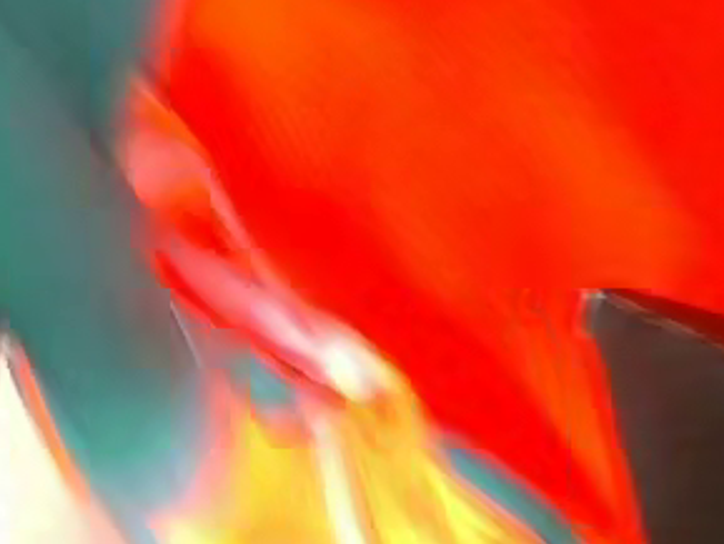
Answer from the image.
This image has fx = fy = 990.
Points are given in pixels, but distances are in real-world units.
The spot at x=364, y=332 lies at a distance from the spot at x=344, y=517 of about 0.031 meters.
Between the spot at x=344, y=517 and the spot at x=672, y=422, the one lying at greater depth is the spot at x=344, y=517.
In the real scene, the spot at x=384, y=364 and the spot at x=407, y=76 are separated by 0.052 meters, point to point.
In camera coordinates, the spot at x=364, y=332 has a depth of 0.168 meters.
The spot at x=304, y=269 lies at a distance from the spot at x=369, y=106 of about 0.032 meters.
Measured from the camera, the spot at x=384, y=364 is 0.166 meters away.
